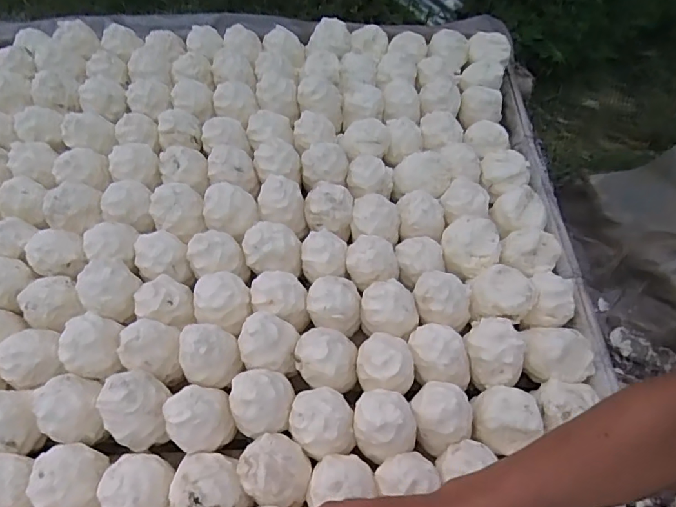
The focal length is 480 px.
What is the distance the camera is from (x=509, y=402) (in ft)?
2.08

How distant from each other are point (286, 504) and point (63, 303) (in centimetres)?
41.4

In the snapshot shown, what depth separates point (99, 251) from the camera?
2.314ft

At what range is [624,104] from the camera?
1909 mm

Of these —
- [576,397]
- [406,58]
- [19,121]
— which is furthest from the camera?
[406,58]

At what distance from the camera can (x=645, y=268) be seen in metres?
1.34

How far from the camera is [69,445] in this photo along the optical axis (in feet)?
1.94

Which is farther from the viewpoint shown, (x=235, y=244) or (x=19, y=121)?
(x=19, y=121)

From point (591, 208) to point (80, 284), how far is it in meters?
1.44

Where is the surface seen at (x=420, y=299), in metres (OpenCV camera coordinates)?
(0.122, 0.068, 0.718)

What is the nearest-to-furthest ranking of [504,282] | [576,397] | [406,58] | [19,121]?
[576,397]
[504,282]
[19,121]
[406,58]

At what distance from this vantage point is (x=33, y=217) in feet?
2.49

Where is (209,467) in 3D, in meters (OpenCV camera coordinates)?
(-0.154, 0.258, 0.581)

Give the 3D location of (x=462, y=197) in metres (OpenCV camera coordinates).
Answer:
(0.203, -0.091, 0.791)

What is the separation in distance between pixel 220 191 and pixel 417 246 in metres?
0.32

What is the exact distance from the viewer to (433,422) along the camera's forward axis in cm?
61.7

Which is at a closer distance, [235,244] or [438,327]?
[438,327]

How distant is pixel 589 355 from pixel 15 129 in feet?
3.17

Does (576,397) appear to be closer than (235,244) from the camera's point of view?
Yes

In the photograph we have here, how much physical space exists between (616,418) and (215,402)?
442mm

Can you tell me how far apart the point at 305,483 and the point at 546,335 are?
381 millimetres

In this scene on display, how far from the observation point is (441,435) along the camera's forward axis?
621mm

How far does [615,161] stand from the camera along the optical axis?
1.77m
